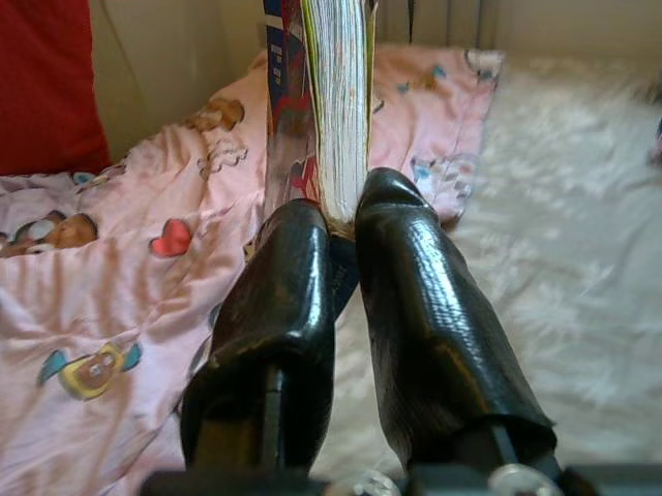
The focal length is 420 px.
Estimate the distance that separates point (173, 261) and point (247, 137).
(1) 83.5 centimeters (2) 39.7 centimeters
(2) 39.7 centimeters

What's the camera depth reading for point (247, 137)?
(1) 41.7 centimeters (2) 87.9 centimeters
(2) 87.9 centimeters

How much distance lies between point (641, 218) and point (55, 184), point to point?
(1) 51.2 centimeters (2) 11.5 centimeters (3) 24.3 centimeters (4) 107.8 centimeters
(4) 107.8 centimeters

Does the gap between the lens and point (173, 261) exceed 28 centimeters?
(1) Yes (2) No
(1) Yes

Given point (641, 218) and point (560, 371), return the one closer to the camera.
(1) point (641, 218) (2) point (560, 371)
(2) point (560, 371)

